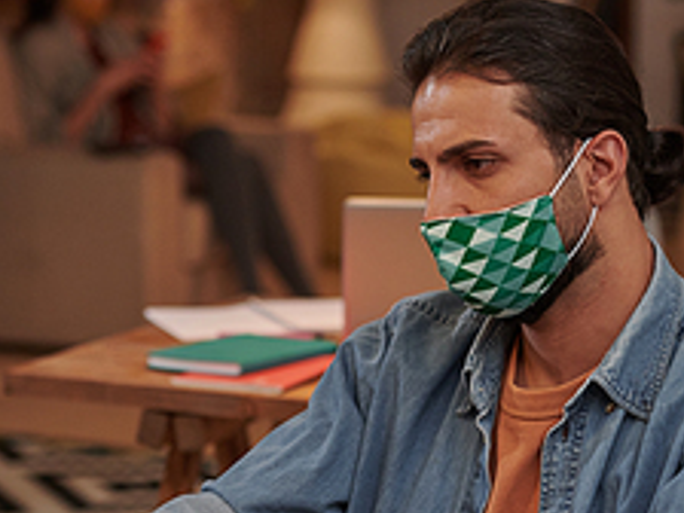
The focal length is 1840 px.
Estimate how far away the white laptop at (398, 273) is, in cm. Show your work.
Edge pixels: (349, 197), (348, 336)
Actual size ~ 18.0 cm
Size in the image = sqrt((349 - 348)**2 + (336 - 197)**2) = 139 px
Depth = focal length * actual size / size in the image = 1840 * 18.0 / 139 = 238.3 cm
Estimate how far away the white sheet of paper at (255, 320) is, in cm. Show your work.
Edge pixels: (150, 323), (344, 311)
Actual size ~ 29.1 cm
Size in the image = sqrt((344 - 150)**2 + (323 - 311)**2) = 194 px
Depth = focal length * actual size / size in the image = 1840 * 29.1 / 194 = 276.0 cm
